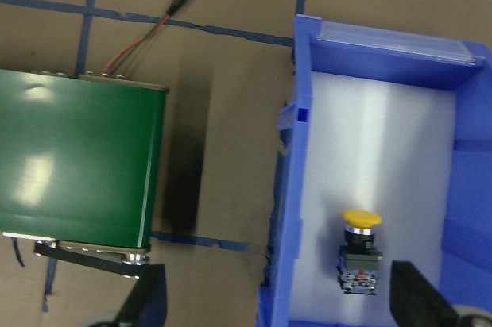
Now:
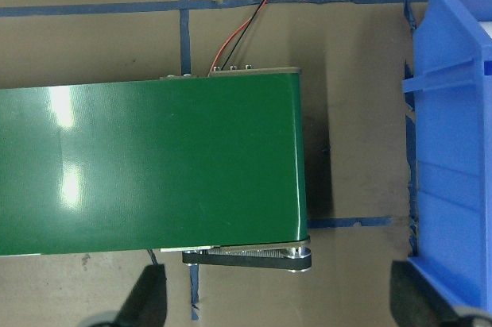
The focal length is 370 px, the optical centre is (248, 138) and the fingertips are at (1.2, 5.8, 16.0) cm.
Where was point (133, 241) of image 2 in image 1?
out of view
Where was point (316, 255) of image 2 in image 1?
[172, 268]
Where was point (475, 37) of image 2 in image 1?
[298, 85]
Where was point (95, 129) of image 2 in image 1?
out of view
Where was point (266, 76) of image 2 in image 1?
[132, 88]
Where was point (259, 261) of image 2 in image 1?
[98, 262]
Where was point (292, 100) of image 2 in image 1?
[154, 115]
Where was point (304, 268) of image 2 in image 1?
[137, 275]
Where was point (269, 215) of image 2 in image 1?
[114, 219]
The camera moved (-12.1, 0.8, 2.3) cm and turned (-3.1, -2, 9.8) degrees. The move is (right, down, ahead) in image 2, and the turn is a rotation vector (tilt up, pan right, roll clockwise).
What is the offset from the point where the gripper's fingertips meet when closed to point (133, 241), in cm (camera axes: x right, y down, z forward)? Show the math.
Match in image 1: out of view, so can't triangulate
Depth by eye ≈ 33.1 cm
Right of the camera = (x − centre x) × depth ÷ focal length = (133 − 248) × 33.1 ÷ 370 = -10.3 cm
Down from the camera = (y − centre y) × depth ÷ focal length = (241 − 138) × 33.1 ÷ 370 = 9.2 cm
From the fingertips = (right, down, depth) − fingertips = (-10.3, 9.2, 33.1) − (1.2, 5.8, 16.0) = (-11.5, 3.4, 17.1) cm
Between the fingers? no
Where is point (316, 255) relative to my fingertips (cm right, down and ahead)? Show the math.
Match in image 1: (172, 268)
Lens distortion: small
With the camera's turn undone = (172, 268) rotated by (3.1, 2, -9.8) degrees = (207, 255)
Parallax in x = 207 − 316 = -109 px
Pixels from centre = 207 − 248 = -41 px
Depth = (focal length × move right − pixels from centre × move ahead) ÷ parallax = (370 × (-12.1) − (-41) × 2.3) ÷ (-109) = (-4477 − (-94.3)) ÷ (-109) = -4382.7 ÷ (-109) = 40.2 cm
Right of the camera = (x − centre x) × depth ÷ focal length = (316 − 248) × 40.2 ÷ 370 = 7.4 cm
Down from the camera = (y − centre y) × depth ÷ focal length = (255 − 138) × 40.2 ÷ 370 = 12.7 cm
From the fingertips = (right, down, depth) − fingertips = (7.4, 12.7, 40.2) − (1.2, 5.8, 16.0) = (6.2, 6.9, 24.2) cm
Between the fingers? no
